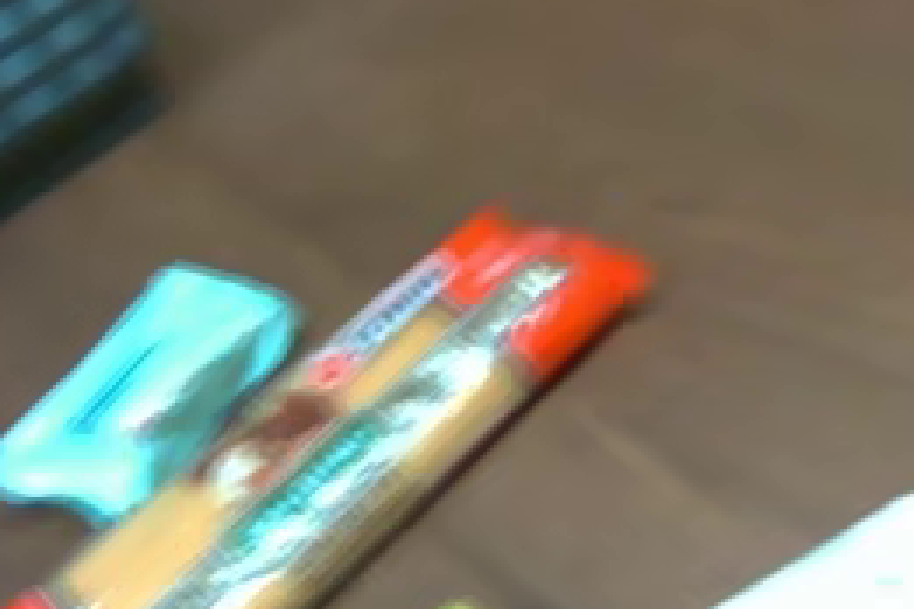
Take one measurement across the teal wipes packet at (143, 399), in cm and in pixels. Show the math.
Actual span ~ 12.5 cm
Edges: (45, 503), (253, 285)
Span in the image = sqrt((253 - 45)**2 + (503 - 285)**2) = 301 px
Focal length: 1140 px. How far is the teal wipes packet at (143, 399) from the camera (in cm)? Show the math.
Depth = focal length * actual span / span in the image = 1140 * 12.5 / 301 = 47.3 cm
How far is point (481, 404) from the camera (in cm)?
44.1
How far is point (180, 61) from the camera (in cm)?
70.1
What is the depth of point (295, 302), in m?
0.534
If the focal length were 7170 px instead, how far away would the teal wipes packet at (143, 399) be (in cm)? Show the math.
Depth = focal length * actual span / span in the image = 7170 * 12.5 / 301 = 297.8 cm
